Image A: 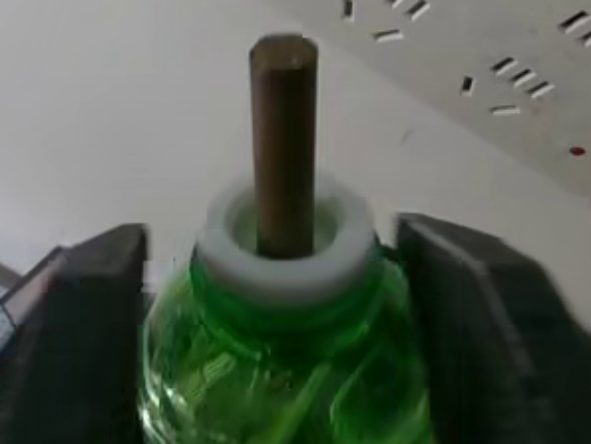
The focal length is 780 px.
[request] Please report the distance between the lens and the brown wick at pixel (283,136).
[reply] about 3.2 inches
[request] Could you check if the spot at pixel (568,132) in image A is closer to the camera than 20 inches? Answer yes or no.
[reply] yes
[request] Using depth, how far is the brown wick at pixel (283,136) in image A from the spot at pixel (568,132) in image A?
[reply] about 6.5 inches
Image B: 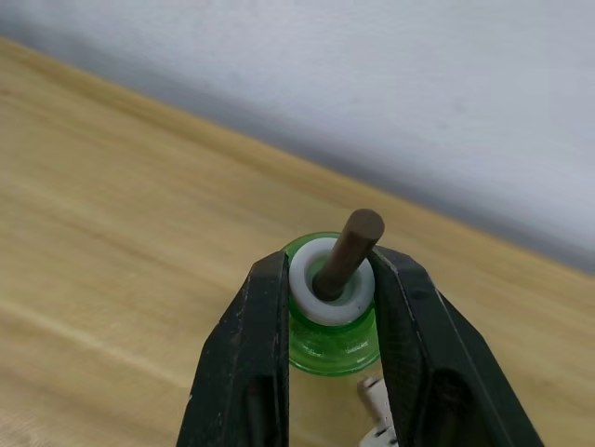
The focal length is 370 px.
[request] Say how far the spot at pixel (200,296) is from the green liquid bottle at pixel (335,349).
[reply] about 2.6 inches
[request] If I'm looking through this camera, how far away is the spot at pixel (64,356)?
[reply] about 5.0 inches
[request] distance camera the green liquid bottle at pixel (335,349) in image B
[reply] about 3.7 inches
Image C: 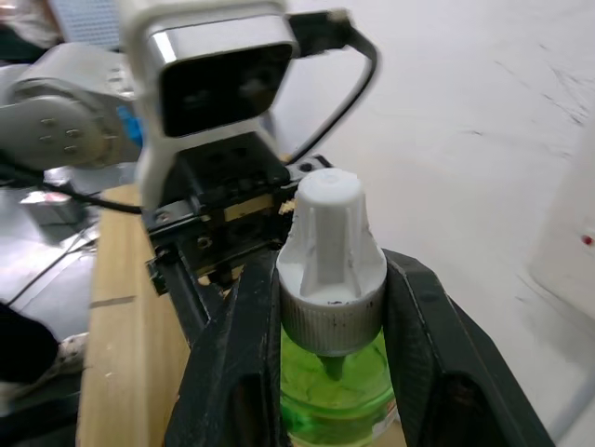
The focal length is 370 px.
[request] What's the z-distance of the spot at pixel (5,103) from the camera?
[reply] about 7.0 inches
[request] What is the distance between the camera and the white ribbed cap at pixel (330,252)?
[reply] about 3.1 inches
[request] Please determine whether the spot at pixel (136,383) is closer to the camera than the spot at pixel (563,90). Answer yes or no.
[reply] no
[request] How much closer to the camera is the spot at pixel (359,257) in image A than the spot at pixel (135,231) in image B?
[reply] 2.2 inches
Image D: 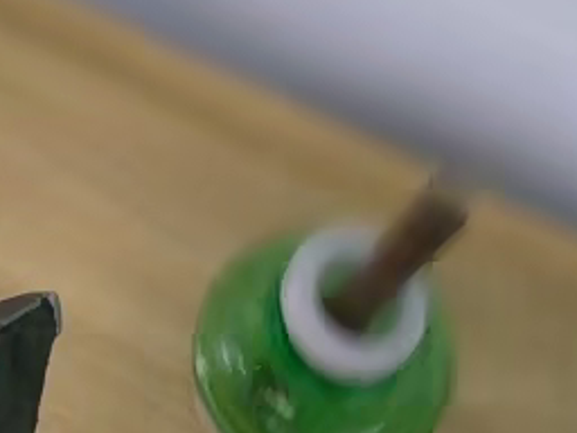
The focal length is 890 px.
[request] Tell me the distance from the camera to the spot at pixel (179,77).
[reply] about 7.9 inches
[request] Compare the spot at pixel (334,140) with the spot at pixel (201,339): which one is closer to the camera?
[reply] the spot at pixel (201,339)
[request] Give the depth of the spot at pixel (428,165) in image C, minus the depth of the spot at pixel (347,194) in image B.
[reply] 5.6 inches
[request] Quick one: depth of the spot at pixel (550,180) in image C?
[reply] about 8.2 inches
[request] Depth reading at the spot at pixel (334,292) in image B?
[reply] about 3.4 inches
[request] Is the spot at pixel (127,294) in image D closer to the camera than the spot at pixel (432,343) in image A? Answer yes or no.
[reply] no
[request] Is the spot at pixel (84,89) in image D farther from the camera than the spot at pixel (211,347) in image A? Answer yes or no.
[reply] yes
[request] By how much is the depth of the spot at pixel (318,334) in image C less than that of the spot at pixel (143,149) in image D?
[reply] 4.2 inches
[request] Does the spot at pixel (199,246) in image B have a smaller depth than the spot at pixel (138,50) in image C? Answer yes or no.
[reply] no
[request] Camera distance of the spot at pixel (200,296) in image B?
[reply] about 5.5 inches
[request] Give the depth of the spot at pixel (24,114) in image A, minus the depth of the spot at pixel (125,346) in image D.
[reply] 15.0 inches
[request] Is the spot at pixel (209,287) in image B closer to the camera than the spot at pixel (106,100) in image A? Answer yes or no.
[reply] yes
